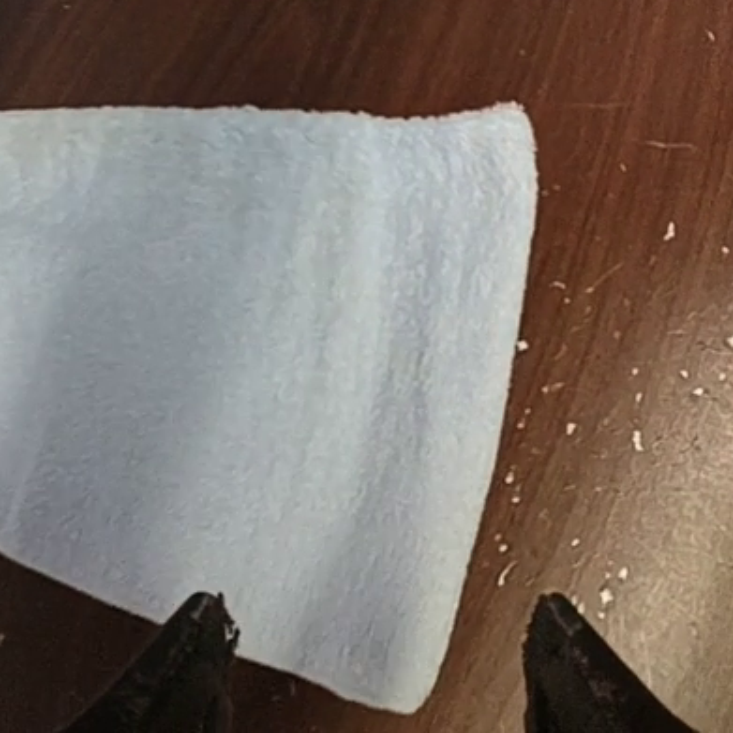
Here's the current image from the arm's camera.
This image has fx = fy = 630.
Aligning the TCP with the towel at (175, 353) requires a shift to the left.
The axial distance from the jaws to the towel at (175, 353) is 10.9 cm.
